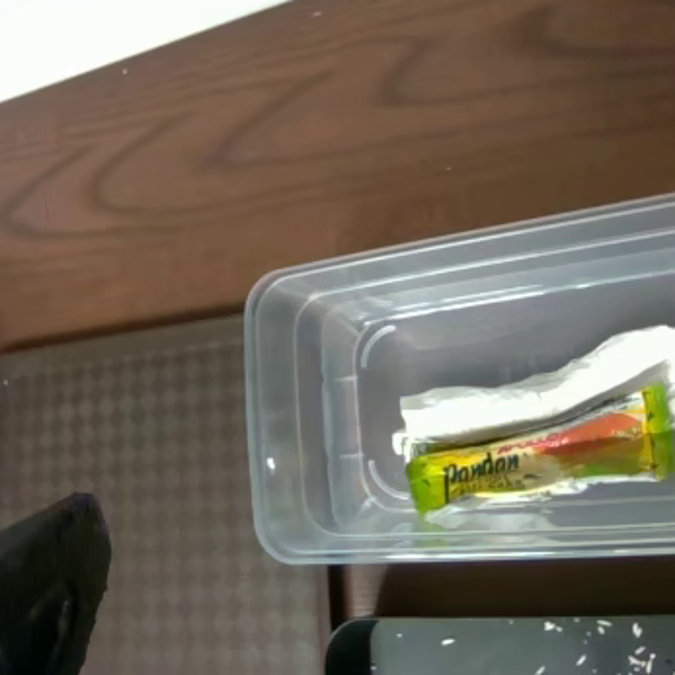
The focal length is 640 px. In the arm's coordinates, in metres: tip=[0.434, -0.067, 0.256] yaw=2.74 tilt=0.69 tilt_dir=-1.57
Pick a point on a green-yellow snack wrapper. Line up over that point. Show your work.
Green-yellow snack wrapper: at (545, 459)
Where the gripper would land: (557, 481)
Gap right in the picture ≈ -0.006 m
Gap up in the picture ≈ 0.011 m
Picture right, in the arm's axes = (cos(yaw), sin(yaw)) = (cos(2.74), sin(2.74)) = (-0.920, 0.391)
Picture up, in the arm's axes = (-sin(yaw), cos(yaw)) = (-0.391, -0.920)
Move = gap right × picture right + gap up × picture up = -0.006 × (-0.920, 0.391) + 0.011 × (-0.391, -0.920) = (0.001, -0.012) m
Goal = tip + move = (0.434, -0.067) + (0.001, -0.012) = (0.435, -0.079) m
Distance to move = √(0.001² + (-0.012)²) = 0.012 m
Lined up before the move (within 0.02 m)? 0.012 < 0.02, so yes
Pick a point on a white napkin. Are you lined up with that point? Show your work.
White napkin: at (672, 354)
Where the gripper would land: (557, 481)
Gap right in the picture ≈ 0.058 m
Gap up in the picture ≈ 0.061 m
Picture right, in the arm's axes = (cos(yaw), sin(yaw)) = (cos(2.74), sin(2.74)) = (-0.920, 0.391)
Picture up, in the arm's axes = (-sin(yaw), cos(yaw)) = (-0.391, -0.920)
Move = gap right × picture right + gap up × picture up = 0.058 × (-0.920, 0.391) + 0.061 × (-0.391, -0.920) = (-0.077, -0.033) m
Goal = tip + move = (0.434, -0.067) + (-0.077, -0.033) = (0.357, -0.100) m
Distance to move = √((-0.077)² + (-0.033)²) = 0.084 m
Lined up (within 0.02 m)? 0.084 ≥ 0.02, so no
